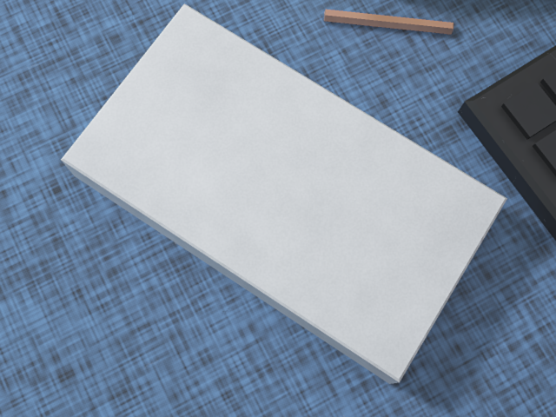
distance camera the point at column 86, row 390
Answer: 9.6 in or so.
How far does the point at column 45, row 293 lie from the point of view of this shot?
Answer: Depth: 9.9 in.
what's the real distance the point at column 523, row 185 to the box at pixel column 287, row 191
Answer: Somewhere around 3.5 in.
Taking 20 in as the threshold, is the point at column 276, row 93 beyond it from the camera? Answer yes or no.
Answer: No.
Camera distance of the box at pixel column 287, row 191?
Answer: Roughly 9.6 in from the viewpoint.
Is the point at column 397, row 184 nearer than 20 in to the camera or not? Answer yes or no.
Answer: Yes.
